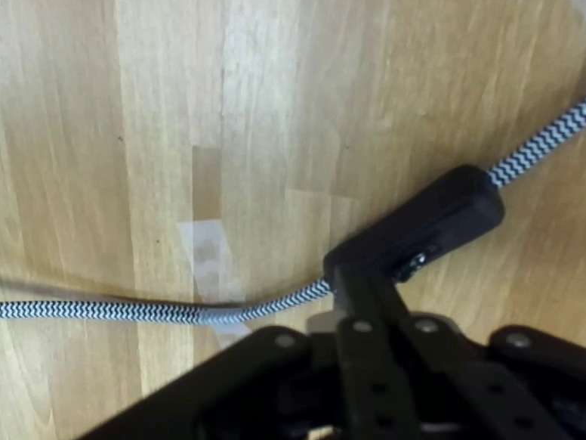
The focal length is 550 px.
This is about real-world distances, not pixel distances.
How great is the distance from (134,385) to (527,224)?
0.18 m

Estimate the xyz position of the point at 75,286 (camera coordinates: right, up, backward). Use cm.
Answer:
(-9.2, -2.8, -22.8)

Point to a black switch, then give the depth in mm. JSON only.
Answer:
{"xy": [424, 220], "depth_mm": 169}

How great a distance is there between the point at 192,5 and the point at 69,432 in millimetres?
216

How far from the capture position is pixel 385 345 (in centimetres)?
12.0

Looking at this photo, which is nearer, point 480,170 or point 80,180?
point 480,170

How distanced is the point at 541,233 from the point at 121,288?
0.16m

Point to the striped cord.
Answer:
(83,311)

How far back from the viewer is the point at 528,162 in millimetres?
163

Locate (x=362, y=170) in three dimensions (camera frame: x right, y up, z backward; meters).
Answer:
(0.022, 0.016, -0.180)

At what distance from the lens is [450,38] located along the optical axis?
0.16 m

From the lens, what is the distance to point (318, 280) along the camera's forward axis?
195 millimetres

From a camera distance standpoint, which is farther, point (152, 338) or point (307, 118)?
point (152, 338)

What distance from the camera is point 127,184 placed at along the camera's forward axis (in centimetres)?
20.1

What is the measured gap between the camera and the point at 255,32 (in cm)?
16.9

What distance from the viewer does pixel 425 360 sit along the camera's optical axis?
11.5 centimetres

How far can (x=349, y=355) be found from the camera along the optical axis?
11.1cm

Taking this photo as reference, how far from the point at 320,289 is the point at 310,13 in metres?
0.09
